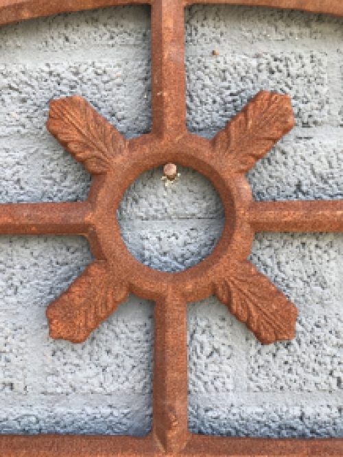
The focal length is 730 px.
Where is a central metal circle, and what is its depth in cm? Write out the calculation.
Pixel: (171, 219)
Edges: (121, 232), (222, 205)
Size in pixels = sqrt((222 - 121)^2 + (232 - 205)^2) = 105 px
Actual size ≈ 7.7 cm
Distance from the camera = focal length * actual size / size in pixels = 730 * 7.7 / 105 = 53.5 cm
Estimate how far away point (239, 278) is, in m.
0.51
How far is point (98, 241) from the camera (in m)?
0.51
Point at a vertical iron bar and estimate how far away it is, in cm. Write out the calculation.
Pixel: (170, 374)
Edges: (170, 296), (170, 451)
Size in pixels = 451 - 296 = 155 px
Actual size ≈ 10.7 cm
Distance from the camera = focal length * actual size / size in pixels = 730 * 10.7 / 155 = 50.4 cm
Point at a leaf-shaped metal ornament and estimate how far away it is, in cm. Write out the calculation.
Pixel: (258, 303)
Edges: (229, 275), (292, 337)
Size in pixels = sqrt((292 - 229)^2 + (337 - 275)^2) = 88 px
Actual size ≈ 6.2 cm
Distance from the camera = focal length * actual size / size in pixels = 730 * 6.2 / 88 = 51.4 cm
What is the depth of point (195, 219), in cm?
53.3
